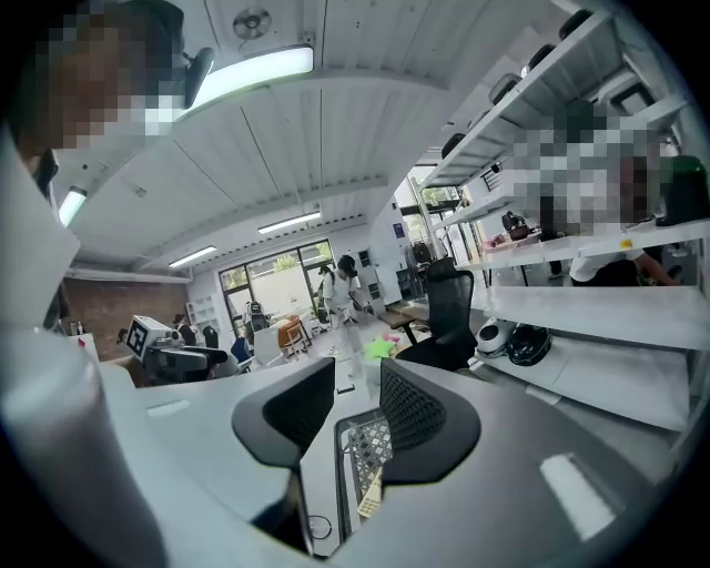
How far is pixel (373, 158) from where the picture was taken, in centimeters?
218.1 cm
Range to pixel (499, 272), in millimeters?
3074 mm
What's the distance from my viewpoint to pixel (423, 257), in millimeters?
4554 mm
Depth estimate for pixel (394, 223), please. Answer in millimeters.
4617 mm
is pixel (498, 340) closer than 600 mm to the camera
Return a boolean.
false
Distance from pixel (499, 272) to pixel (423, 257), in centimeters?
203.6 cm
